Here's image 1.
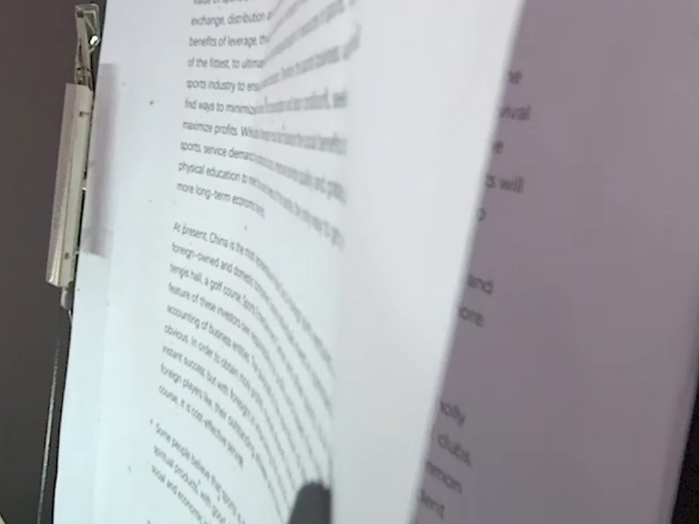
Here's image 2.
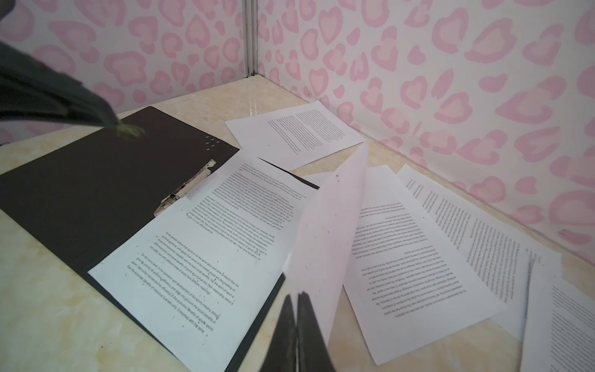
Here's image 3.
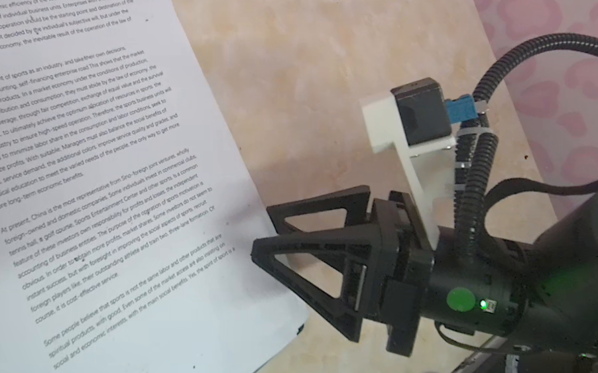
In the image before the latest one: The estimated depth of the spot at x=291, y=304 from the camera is 8 centimeters.
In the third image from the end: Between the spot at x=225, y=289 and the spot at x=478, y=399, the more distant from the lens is the spot at x=225, y=289.
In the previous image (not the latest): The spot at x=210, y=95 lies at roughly 60 centimeters from the camera.
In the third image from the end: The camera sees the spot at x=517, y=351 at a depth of 12 centimeters.
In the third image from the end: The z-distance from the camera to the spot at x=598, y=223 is 11 centimeters.
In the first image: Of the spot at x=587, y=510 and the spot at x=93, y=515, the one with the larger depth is the spot at x=93, y=515.
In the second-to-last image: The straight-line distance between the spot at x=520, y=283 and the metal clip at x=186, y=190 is 56 centimeters.
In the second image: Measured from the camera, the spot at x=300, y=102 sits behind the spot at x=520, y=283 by 31 centimeters.
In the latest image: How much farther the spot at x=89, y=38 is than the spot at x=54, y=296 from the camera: 4 centimeters.
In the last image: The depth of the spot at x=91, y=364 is 25 centimeters.
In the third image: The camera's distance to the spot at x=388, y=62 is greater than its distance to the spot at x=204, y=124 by 21 centimeters.
